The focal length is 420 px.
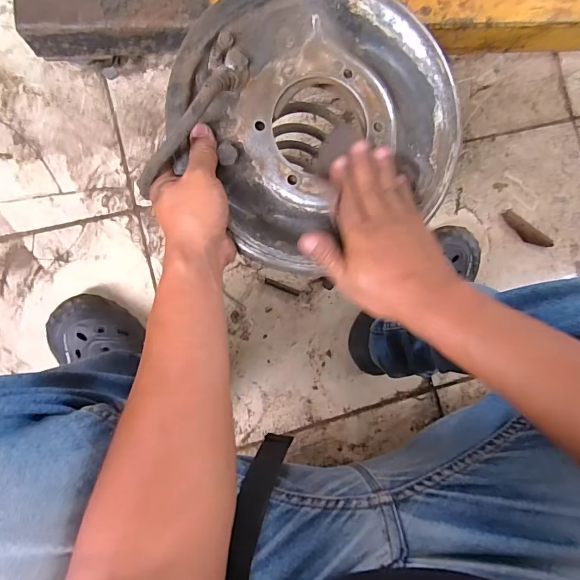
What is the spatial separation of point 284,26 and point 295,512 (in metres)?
0.421

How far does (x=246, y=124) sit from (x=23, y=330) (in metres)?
0.494

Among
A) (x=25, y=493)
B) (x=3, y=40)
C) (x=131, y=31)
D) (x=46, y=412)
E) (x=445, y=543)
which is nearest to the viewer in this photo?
(x=25, y=493)

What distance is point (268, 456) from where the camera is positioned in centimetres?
36.1

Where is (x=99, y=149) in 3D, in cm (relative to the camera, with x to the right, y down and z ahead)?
(-29.9, -22.2, 64.7)

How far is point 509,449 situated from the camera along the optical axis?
342 mm

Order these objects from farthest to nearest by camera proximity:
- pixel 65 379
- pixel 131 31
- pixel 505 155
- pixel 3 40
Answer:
pixel 505 155
pixel 3 40
pixel 131 31
pixel 65 379

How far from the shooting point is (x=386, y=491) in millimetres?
364

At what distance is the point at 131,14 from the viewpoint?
1.623 feet

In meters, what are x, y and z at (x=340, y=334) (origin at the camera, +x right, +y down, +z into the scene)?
(0.083, 0.073, 0.696)

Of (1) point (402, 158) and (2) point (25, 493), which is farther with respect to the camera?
(1) point (402, 158)

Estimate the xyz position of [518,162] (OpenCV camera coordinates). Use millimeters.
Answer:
(416, -233, 745)

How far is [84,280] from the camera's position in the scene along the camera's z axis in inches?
25.55

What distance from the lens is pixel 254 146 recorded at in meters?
0.376

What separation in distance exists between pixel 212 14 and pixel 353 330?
471 mm

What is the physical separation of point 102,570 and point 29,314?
1.709 ft

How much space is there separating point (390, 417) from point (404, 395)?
0.043 metres

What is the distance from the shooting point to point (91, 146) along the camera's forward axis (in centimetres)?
64.6

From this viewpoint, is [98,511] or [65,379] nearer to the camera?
[98,511]

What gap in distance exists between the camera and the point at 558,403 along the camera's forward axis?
264 millimetres

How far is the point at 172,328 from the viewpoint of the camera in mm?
294

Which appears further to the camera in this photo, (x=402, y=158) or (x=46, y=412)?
(x=402, y=158)

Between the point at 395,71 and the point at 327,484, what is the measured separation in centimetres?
39.4
